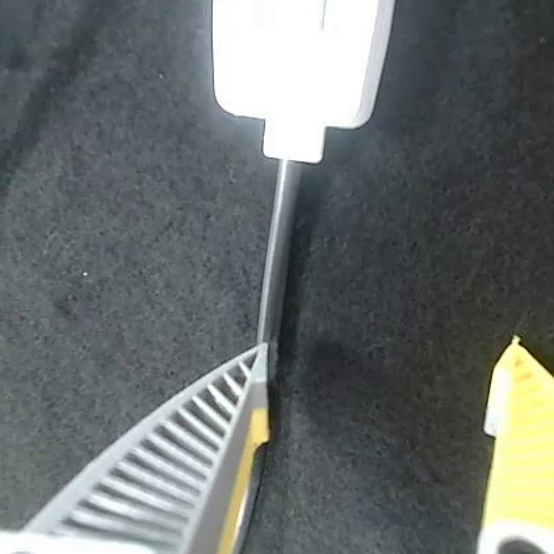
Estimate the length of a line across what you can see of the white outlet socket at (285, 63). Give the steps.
Actual size ≈ 3.1 cm
Opposite edges: (213, 63), (382, 63)
Size in the image = 382 - 213 = 169 px
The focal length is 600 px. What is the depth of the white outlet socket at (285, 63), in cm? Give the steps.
Distance from the camera = focal length * actual size / size in the image = 600 * 3.1 / 169 = 11.0 cm
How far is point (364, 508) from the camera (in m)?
0.131
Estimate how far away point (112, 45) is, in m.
0.134
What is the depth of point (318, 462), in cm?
13.3
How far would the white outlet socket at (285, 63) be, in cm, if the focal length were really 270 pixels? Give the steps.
Distance from the camera = focal length * actual size / size in the image = 270 * 3.1 / 169 = 5.0 cm
